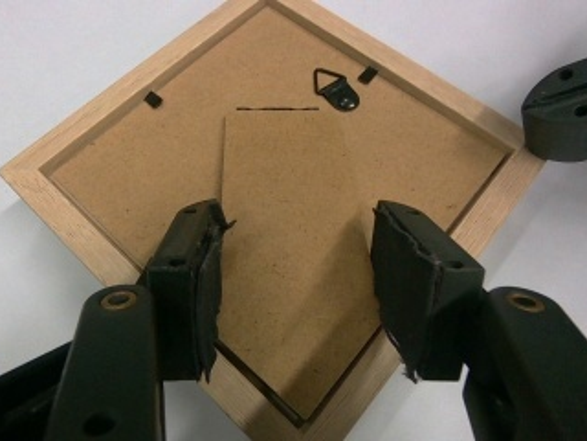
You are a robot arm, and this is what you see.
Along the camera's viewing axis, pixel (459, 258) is 7.1 centimeters out.
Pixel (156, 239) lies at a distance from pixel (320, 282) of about 4.7 centimeters.
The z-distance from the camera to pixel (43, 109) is 15.8 centimeters.
